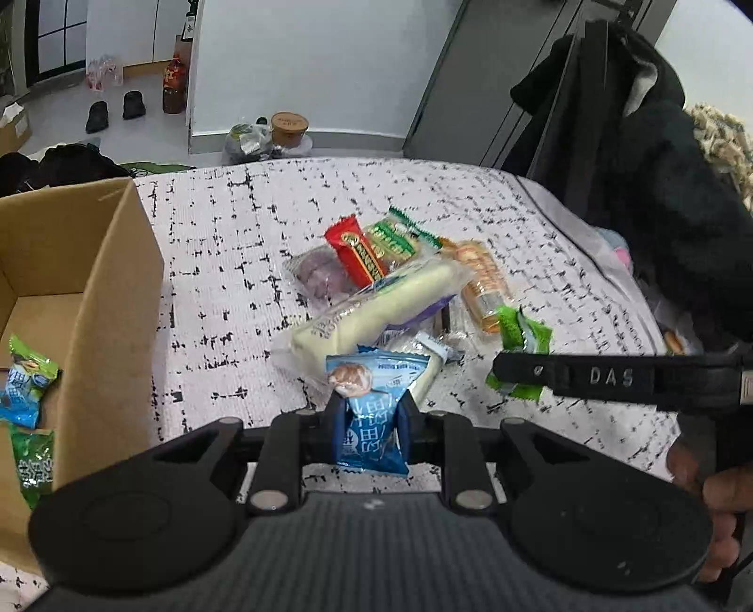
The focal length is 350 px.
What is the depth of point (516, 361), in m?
0.158
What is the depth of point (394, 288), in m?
0.220
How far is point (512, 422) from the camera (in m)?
0.094
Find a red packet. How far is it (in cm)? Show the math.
Location: (356, 255)
Edges: (340, 260), (369, 243)
Apparent size = √((369 − 340)² + (260 − 243)²) = 34 px
Actual size ≈ 2.5 cm
Distance from the camera = focal length × actual size / apparent size = 350 × 2.5 / 34 = 25.7 cm
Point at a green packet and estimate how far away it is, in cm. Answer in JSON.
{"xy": [521, 334], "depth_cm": 20.3}
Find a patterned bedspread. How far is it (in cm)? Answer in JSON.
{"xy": [226, 226], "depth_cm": 29.5}
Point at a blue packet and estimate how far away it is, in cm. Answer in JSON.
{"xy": [372, 381], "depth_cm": 14.3}
